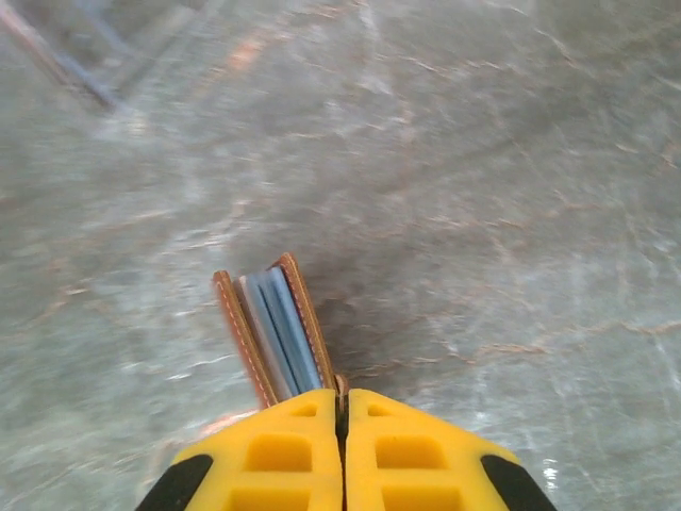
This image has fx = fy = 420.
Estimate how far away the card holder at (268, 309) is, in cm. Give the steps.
Physical size: about 3.3 cm
Edge pixels: (239, 349), (317, 317)
Size in the image = sqrt((317 - 239)^2 + (349 - 317)^2) = 84 px
Depth = focal length * physical size / size in the image = 420 * 3.3 / 84 = 16.5 cm
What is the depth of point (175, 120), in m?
0.206
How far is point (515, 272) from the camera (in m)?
0.179
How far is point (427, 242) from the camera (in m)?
0.185
